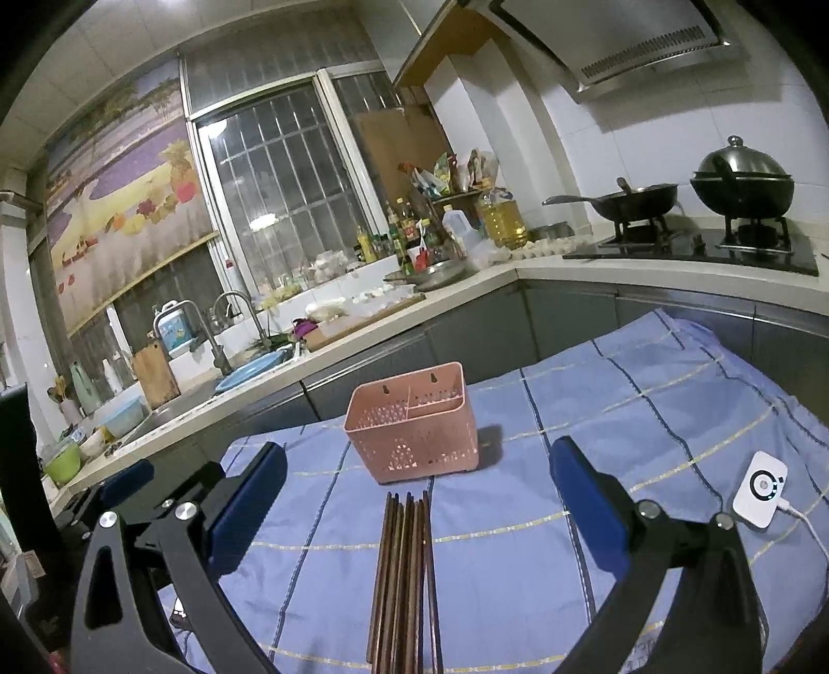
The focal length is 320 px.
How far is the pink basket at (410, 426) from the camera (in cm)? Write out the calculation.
Physical size ≈ 16.0 cm
Edges: (352, 442), (472, 413)
Size in the image = sqrt((472 - 352)^2 + (442 - 413)^2) = 123 px
Distance from the camera = focal length * physical size / size in the image = 320 * 16.0 / 123 = 41.6 cm
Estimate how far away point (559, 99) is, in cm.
90.3
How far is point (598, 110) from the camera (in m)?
0.795
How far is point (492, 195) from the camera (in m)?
1.096
